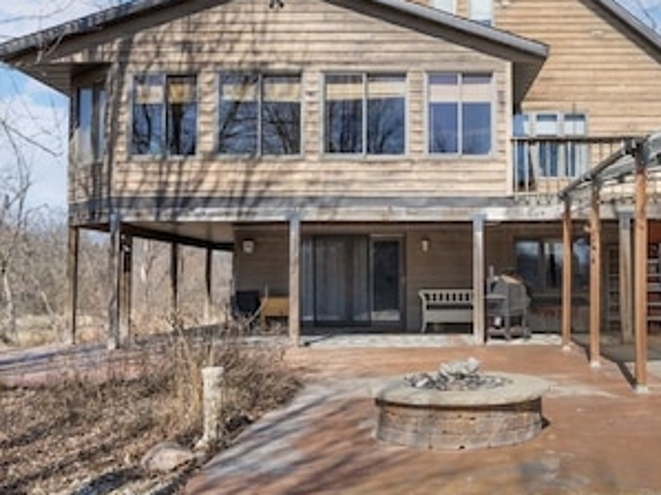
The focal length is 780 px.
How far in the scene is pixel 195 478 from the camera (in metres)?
5.04

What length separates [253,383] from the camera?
7.78 m

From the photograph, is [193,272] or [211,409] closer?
[211,409]

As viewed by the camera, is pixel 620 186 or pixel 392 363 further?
pixel 620 186

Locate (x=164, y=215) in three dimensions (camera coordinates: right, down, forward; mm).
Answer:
(-2563, -514, 12743)

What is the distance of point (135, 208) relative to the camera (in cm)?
1283

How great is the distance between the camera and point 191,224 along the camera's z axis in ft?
44.5

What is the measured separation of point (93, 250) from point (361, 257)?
63.0ft

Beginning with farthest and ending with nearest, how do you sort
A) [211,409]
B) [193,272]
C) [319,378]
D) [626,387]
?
[193,272]
[319,378]
[626,387]
[211,409]

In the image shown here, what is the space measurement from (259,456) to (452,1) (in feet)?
40.8

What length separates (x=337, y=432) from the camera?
6.16 m

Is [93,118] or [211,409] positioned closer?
[211,409]

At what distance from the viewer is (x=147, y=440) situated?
20.7 ft

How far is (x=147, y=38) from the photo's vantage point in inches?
510

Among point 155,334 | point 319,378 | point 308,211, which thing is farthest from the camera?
point 155,334

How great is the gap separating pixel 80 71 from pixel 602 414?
34.6 ft

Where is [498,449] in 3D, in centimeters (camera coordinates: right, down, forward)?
(118, 141, 535)

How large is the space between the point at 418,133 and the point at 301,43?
2413 millimetres

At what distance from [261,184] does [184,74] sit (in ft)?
7.23

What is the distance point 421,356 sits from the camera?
433 inches

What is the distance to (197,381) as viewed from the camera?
6.75 m

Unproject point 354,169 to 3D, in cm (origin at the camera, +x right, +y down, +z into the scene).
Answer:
(42, -127, 1261)

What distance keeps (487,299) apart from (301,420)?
7.21 m
